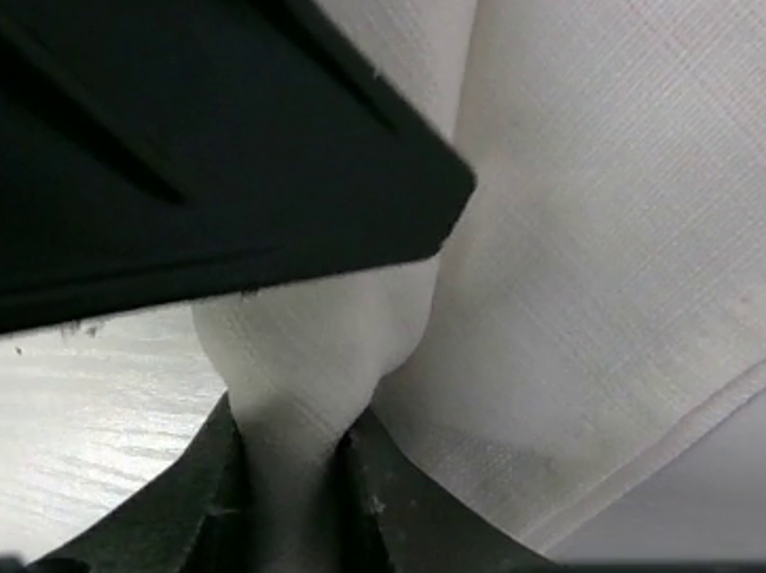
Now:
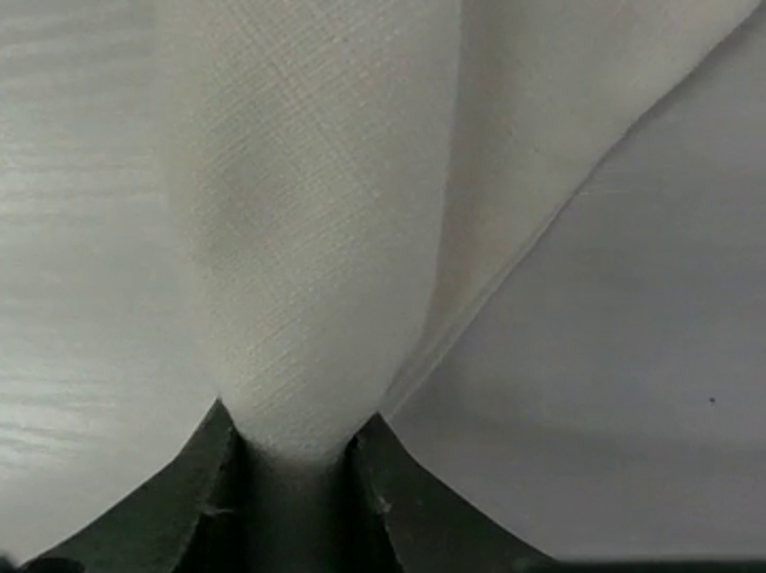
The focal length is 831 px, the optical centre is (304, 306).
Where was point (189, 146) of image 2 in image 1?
hidden
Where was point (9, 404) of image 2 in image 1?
[135, 457]
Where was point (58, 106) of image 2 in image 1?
hidden
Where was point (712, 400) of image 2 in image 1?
out of view
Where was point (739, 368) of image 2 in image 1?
out of view
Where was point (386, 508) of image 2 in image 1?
on the gripper
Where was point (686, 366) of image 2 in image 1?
out of view
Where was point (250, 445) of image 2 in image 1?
on the gripper
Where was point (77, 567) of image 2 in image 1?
on the gripper
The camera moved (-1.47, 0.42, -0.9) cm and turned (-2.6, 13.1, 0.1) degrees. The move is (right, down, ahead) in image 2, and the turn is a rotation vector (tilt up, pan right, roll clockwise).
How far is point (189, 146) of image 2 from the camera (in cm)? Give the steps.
Match in image 1: hidden, so can't triangulate
Estimated depth: about 12.9 cm
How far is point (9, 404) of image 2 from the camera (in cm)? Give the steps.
Match in image 1: (135, 457)
Lens distortion: small
Corrected for the turn = (135, 457) rotated by (2.6, -13.1, -0.1) degrees = (-74, 429)
Disparity in x = -74 - 9 = -83 px
Pixels from centre = -74 - 304 = -378 px
Depth = (focal length * move right - pixels from centre * move ahead) / disparity = (831 * (-1.47) - (-378) * (-0.9)) / (-83) = (-1221.57 - 340.2) / (-83) = -1561.77 / (-83) = 18.8 cm
